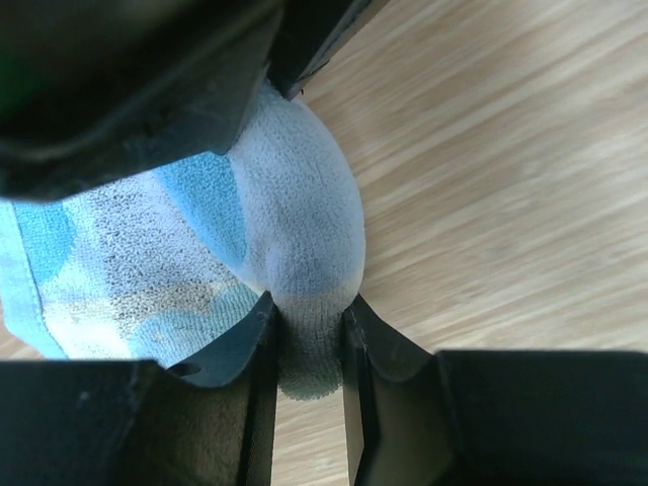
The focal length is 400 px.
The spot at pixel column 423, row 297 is 0.0 inches above the work surface.
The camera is 5.5 inches above the work surface.
